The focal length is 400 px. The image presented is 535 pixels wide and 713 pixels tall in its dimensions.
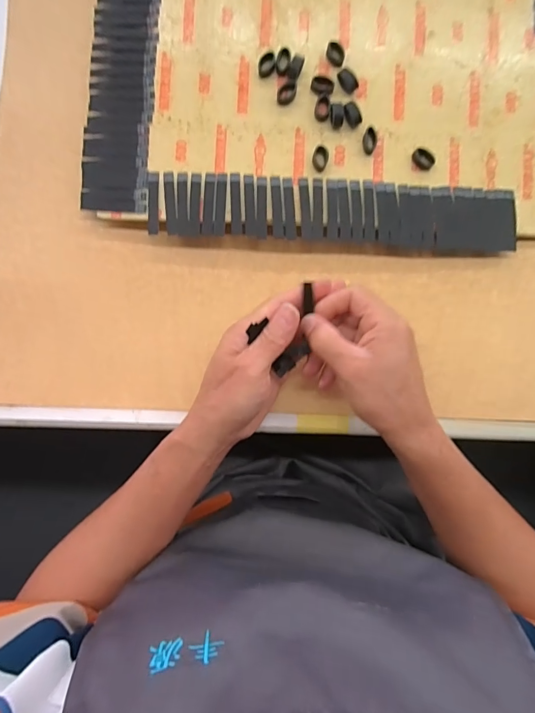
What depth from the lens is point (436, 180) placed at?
37.5 cm

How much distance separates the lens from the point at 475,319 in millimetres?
376

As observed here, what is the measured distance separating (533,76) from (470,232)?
0.558 ft

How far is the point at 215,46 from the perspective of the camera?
374 mm

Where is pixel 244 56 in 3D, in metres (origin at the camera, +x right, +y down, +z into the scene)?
(-0.021, -0.277, 0.373)

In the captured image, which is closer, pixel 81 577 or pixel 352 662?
pixel 352 662

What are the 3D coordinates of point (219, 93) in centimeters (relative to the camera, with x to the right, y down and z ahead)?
(-4.4, -24.2, 37.2)

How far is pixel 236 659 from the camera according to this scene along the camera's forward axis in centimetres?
20.8

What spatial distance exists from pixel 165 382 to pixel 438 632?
0.894 feet

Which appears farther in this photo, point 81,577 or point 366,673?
point 81,577

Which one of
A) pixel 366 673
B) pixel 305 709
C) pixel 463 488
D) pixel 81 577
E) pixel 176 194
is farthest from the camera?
pixel 176 194

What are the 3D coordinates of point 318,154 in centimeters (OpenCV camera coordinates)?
(4.6, -18.3, 36.5)

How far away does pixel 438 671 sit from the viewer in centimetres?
20.3

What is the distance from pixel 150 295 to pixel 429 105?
12.52 inches

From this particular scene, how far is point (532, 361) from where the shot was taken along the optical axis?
14.68 inches

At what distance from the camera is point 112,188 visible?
0.364 m

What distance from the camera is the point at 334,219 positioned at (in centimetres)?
36.4

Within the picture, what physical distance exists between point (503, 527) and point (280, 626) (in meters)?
0.190

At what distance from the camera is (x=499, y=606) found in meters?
0.252

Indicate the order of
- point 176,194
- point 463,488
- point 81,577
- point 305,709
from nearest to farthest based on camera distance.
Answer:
point 305,709, point 463,488, point 81,577, point 176,194

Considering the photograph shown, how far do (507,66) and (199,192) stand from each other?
12.54 inches

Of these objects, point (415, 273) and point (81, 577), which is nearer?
point (81, 577)

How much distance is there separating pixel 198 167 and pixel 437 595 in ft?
1.257
